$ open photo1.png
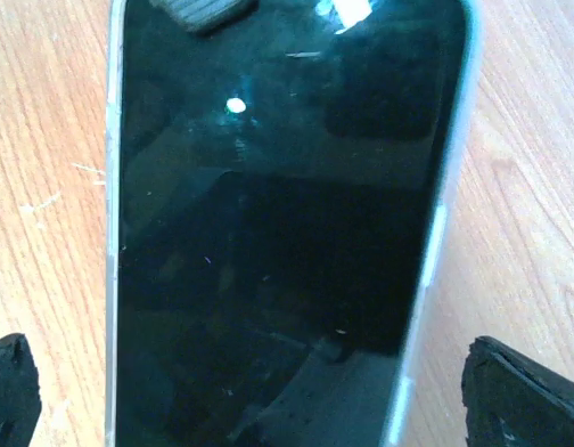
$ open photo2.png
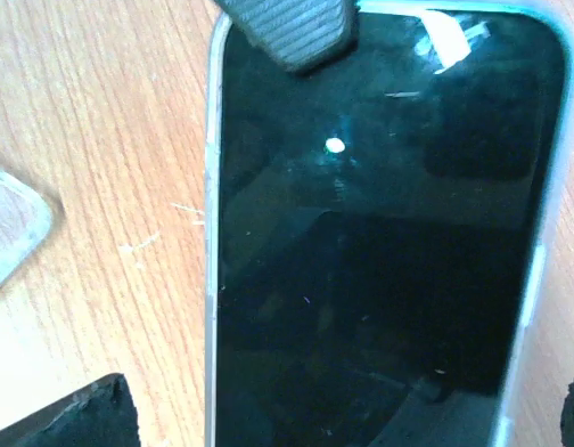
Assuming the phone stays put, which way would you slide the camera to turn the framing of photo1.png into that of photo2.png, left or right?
left

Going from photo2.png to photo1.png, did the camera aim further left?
no

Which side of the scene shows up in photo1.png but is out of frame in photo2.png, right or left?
right

